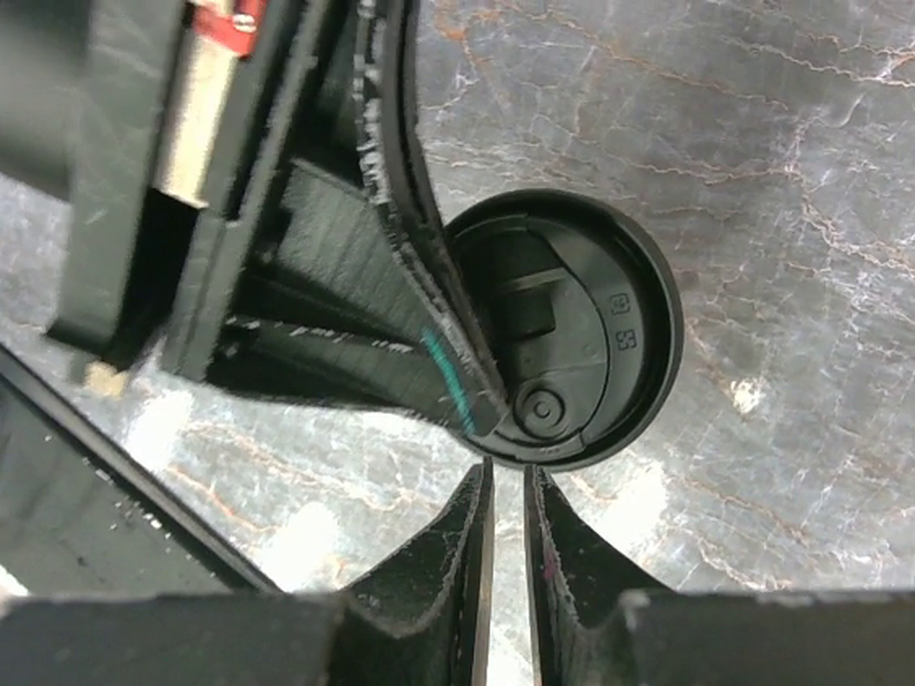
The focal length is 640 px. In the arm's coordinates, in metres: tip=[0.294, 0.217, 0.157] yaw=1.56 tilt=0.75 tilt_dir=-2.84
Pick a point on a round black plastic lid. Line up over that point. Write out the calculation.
Round black plastic lid: at (571, 284)
Going straight down, the gripper lands at: (549, 437)
Offset right in the picture ≈ 0.008 m
Offset up in the picture ≈ 0.045 m
Picture right, in the arm's axes = (cos(yaw), sin(yaw)) = (cos(1.56), sin(1.56)) = (0.011, 1.000)
Picture up, in the arm's axes = (-sin(yaw), cos(yaw)) = (-1.000, 0.011)
Move = offset right × picture right + offset up × picture up = 0.008 × (0.011, 1.000) + 0.045 × (-1.000, 0.011) = (-0.045, 0.008) m
New position = tip + move = (0.294, 0.217) + (-0.045, 0.008) = (0.249, 0.225) m
Length of the move = √((-0.045)² + 0.008²) = 0.046 m
Lined up already (within 0.02 m)? 0.046 ≥ 0.02, so no
